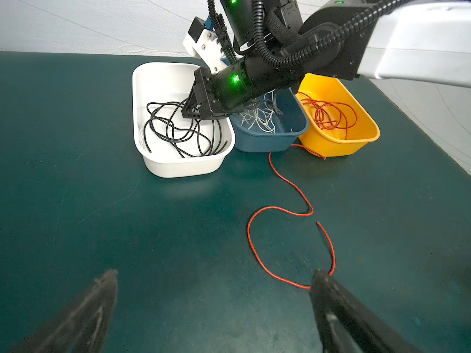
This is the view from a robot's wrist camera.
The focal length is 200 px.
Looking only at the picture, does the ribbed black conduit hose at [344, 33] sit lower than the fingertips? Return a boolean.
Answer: False
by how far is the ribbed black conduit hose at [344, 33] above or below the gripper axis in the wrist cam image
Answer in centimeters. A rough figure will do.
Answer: 11 cm up
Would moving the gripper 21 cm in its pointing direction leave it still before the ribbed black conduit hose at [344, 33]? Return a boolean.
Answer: False
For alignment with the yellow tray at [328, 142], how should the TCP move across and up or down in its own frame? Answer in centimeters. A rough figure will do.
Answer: 24 cm right / 4 cm down
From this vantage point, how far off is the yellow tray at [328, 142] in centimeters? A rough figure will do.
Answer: About 39 cm
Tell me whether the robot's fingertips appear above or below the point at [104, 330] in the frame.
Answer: Above
